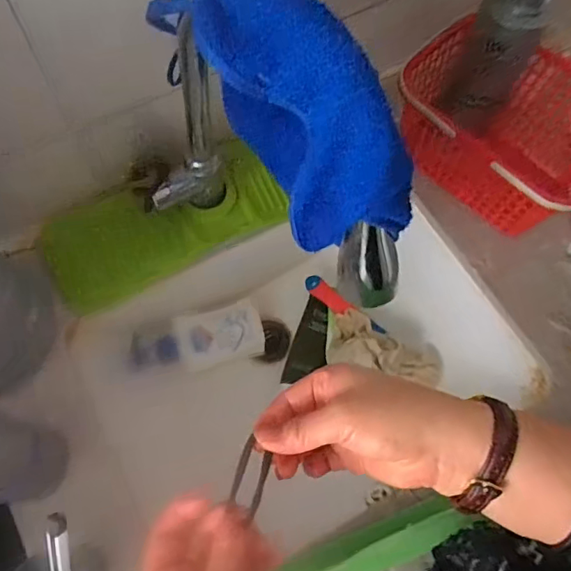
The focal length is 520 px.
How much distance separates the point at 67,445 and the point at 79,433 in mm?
16

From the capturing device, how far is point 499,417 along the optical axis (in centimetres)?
28.7

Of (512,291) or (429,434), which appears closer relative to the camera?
(429,434)

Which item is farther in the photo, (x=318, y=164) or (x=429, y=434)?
(x=318, y=164)

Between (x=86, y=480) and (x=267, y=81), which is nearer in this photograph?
(x=267, y=81)

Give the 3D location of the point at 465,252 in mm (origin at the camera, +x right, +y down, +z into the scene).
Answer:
(218, -40, 652)

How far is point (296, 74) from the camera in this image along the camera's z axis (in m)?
0.329

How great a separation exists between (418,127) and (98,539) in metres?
0.537

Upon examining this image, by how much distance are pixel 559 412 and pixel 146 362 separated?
455 millimetres

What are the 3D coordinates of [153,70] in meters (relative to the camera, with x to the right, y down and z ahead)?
(-0.123, -0.199, 0.482)

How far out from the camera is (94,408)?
1.708ft

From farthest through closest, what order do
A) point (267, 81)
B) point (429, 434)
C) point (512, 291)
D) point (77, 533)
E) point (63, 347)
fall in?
point (512, 291) > point (63, 347) > point (77, 533) > point (267, 81) > point (429, 434)

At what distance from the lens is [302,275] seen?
2.332ft

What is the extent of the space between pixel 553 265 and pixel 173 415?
0.465 metres

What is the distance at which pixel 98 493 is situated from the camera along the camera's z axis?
0.479 metres

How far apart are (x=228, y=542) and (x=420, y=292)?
44.4cm

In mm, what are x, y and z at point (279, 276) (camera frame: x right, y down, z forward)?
(-8, -13, 721)

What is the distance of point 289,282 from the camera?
71.7 cm

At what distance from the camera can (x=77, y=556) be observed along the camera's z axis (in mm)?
448

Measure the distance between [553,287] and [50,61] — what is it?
1.830 feet

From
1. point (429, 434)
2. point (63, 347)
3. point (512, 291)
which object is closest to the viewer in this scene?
point (429, 434)

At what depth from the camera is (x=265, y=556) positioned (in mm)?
305

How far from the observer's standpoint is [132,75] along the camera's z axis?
0.479 m
